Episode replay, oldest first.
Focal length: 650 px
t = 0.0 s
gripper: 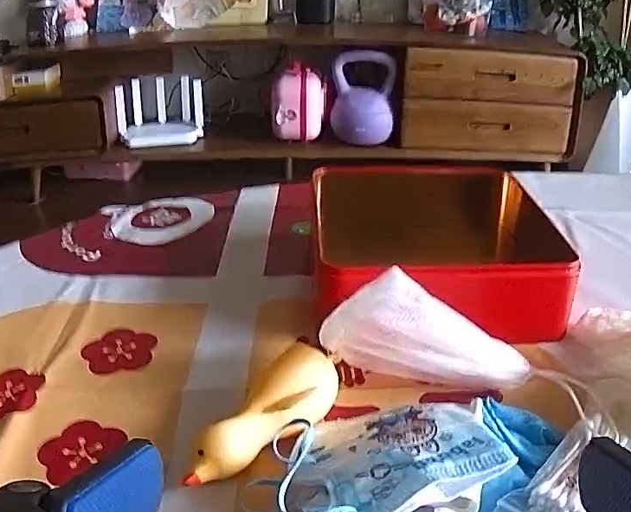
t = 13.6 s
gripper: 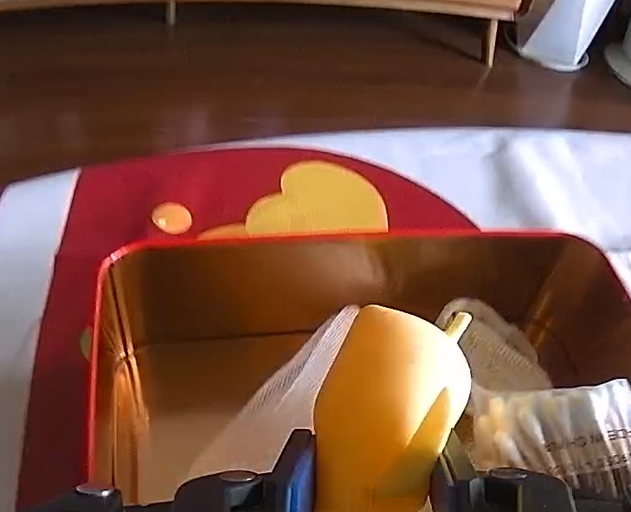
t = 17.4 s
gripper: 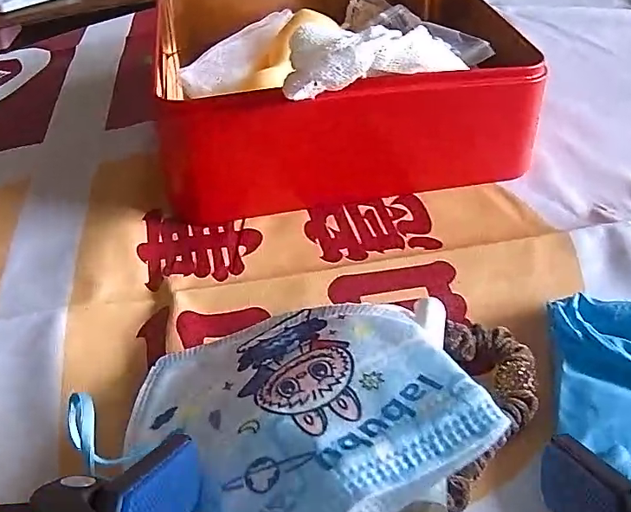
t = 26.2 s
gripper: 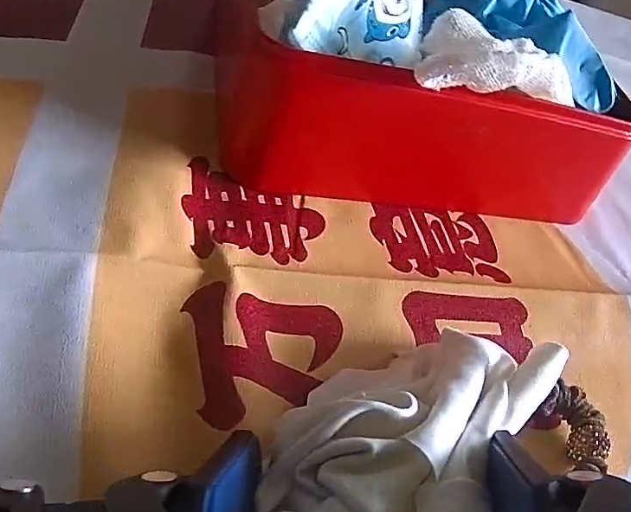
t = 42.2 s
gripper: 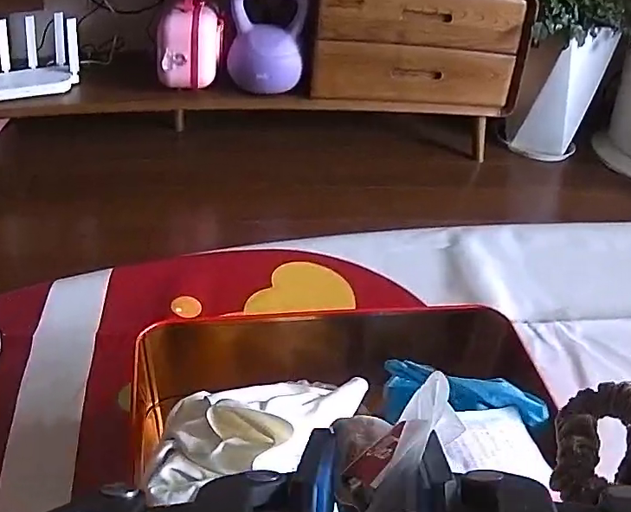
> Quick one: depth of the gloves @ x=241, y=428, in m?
0.22
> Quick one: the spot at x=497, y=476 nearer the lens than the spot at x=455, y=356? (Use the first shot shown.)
Yes
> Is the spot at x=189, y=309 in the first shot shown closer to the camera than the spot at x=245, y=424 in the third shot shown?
No
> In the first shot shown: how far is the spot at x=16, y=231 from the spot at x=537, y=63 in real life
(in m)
1.53
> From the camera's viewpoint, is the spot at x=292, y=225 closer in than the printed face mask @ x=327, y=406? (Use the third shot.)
No
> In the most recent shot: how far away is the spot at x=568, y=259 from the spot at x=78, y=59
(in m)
1.50
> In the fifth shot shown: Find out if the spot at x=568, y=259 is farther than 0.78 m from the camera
No
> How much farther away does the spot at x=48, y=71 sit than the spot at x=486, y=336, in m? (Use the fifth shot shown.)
1.17
